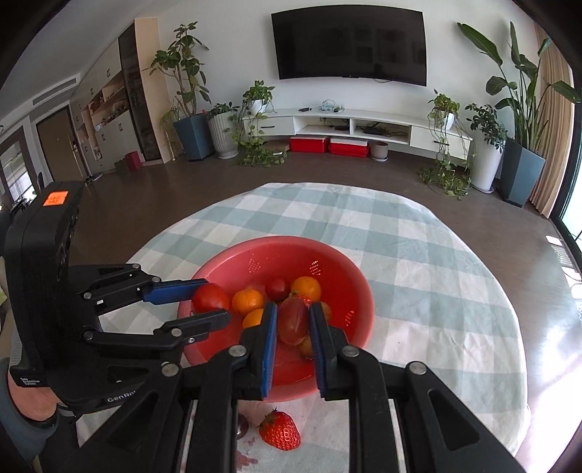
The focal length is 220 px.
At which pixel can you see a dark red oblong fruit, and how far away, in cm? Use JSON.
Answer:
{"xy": [293, 320], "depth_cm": 12.0}

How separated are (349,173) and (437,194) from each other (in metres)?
0.793

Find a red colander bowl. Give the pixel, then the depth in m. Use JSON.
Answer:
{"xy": [342, 269], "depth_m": 0.233}

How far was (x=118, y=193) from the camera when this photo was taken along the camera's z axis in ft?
7.411

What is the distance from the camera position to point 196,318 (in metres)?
0.136

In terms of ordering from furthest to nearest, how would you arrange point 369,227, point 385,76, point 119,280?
point 385,76 → point 369,227 → point 119,280

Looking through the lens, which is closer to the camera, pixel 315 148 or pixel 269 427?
pixel 269 427

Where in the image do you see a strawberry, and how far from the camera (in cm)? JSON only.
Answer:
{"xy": [281, 429], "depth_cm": 14.0}

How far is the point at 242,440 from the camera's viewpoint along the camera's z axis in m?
0.150

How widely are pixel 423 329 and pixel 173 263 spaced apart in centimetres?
39.1

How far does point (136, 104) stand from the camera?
7.107 ft

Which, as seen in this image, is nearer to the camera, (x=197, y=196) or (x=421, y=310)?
(x=421, y=310)

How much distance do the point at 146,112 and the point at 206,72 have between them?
1040 millimetres

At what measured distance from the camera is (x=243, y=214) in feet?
1.457

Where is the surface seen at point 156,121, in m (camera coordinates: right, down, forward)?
(-1.906, -1.833, 2.308)

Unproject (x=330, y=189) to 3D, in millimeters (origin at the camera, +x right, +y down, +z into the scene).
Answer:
(83, -137, 471)

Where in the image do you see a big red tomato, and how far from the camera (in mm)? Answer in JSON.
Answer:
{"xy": [210, 297], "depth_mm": 164}

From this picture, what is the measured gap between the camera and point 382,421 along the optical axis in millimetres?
42

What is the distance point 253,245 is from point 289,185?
290 mm

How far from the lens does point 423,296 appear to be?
0.247m

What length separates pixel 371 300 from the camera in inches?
7.64
